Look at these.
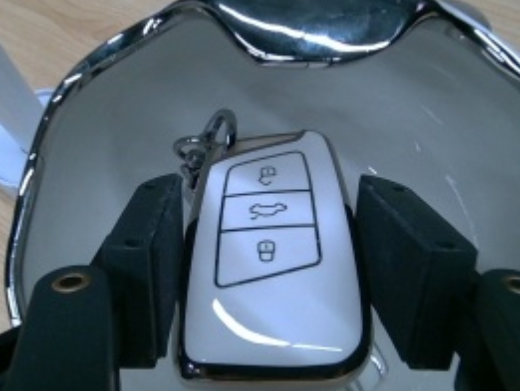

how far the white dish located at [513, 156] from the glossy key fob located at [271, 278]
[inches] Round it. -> 3
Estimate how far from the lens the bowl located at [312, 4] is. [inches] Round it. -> 3
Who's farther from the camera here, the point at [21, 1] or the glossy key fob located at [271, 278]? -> point at [21, 1]
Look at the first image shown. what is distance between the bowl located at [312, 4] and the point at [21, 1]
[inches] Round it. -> 10
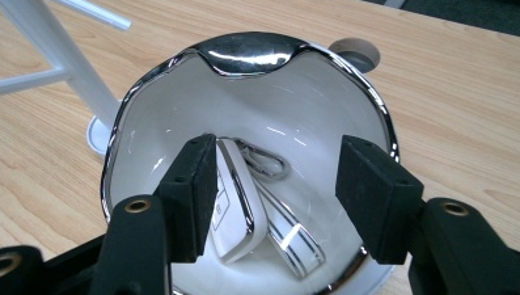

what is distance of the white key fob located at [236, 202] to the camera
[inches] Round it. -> 6
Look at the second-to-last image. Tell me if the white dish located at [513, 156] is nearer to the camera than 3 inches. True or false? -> False.
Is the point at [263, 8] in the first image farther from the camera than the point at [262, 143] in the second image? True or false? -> False.
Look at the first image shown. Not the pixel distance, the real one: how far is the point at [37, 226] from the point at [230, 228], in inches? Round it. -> 2
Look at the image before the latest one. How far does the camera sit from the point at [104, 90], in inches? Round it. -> 4
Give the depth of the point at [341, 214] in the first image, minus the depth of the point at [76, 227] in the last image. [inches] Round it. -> -4
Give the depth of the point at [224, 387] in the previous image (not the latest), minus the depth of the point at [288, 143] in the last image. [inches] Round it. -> -4
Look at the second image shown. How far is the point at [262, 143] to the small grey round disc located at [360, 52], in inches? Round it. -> 6
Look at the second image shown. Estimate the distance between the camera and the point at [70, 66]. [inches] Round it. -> 7
